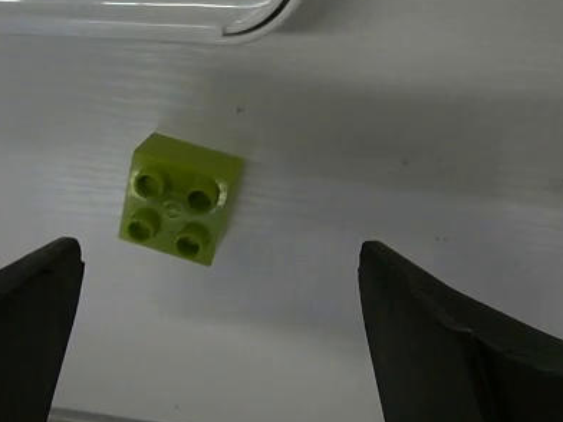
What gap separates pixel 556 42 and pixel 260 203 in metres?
0.098

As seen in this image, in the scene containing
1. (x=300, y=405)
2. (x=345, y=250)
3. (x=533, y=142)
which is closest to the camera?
(x=533, y=142)

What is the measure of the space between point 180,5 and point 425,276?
0.103m

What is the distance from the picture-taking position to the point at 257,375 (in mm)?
220

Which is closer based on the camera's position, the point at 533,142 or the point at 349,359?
the point at 533,142

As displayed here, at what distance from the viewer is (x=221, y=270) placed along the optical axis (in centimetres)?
20.1

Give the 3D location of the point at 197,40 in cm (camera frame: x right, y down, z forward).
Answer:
(-2.4, -4.8, 15.6)

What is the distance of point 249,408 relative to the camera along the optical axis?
22.7 cm

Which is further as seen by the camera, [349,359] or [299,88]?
[349,359]

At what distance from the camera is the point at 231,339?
0.213 meters

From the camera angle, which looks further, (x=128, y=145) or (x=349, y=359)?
(x=349, y=359)

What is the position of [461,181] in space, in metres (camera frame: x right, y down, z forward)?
(0.055, -0.009, 0.178)

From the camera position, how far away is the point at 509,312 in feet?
0.642

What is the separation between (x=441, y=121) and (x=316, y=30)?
0.046 m

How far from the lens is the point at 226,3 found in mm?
158

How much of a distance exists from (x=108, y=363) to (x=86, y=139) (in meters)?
0.095

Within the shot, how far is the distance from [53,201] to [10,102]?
3.8 centimetres

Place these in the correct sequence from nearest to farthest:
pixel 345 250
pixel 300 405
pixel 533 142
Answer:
pixel 533 142 → pixel 345 250 → pixel 300 405

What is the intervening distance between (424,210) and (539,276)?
4.4 cm

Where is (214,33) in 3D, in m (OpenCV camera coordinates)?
(-0.018, -0.048, 0.149)

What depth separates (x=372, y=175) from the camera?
0.180 metres

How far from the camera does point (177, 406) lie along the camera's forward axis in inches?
9.13

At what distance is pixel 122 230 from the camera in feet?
0.577
